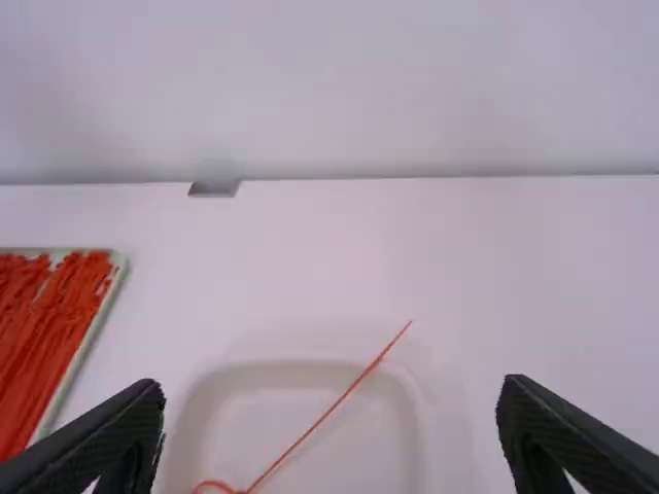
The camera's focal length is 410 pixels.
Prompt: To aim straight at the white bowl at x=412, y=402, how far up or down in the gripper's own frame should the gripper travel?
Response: 15.9cm down

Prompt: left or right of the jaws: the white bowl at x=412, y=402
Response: Right

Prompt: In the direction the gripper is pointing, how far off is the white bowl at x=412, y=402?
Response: Roughly 15.0cm

